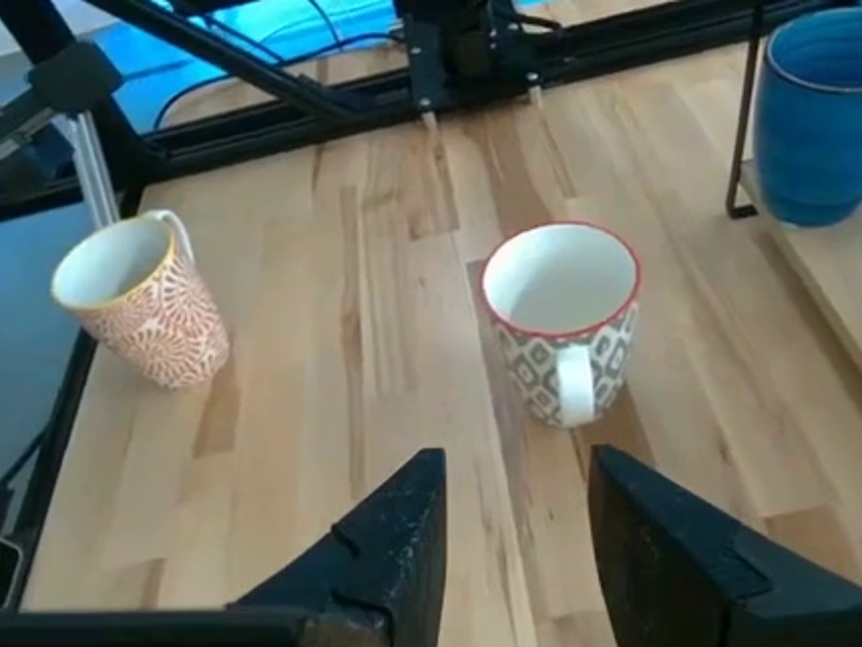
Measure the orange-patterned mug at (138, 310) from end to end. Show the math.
Actual size: about 12.1 cm
Edge pixels: (105, 227), (169, 387)
Size in pixels = sqrt((169 - 105)^2 + (387 - 227)^2) = 172 px
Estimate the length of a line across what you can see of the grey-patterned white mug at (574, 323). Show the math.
Actual size: about 11.4 cm
Edge pixels: (543, 225), (602, 411)
Size in pixels = sqrt((602 - 543)^2 + (411 - 225)^2) = 195 px
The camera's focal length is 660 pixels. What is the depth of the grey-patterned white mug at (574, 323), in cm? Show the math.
Distance = focal length * actual size / size in pixels = 660 * 11.4 / 195 = 38.6 cm
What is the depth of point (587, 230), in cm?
36.4
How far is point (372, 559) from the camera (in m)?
0.07
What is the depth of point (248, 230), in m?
0.60
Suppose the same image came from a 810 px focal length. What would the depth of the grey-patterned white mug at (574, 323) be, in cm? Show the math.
Distance = focal length * actual size / size in pixels = 810 * 11.4 / 195 = 47.4 cm
